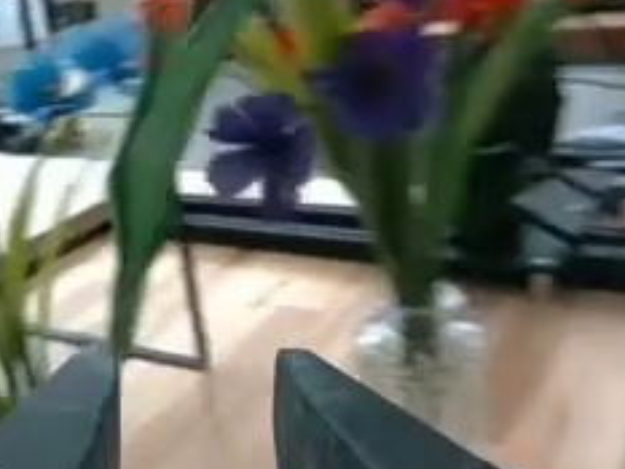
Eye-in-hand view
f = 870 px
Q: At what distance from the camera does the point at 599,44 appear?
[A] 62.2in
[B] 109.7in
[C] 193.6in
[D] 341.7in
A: A
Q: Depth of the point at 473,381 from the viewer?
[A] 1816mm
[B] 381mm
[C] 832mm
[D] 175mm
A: B
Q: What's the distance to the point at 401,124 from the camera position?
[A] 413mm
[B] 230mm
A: B
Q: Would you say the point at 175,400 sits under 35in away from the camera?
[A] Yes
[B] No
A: A
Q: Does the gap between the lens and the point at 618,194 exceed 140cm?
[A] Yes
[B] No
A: B
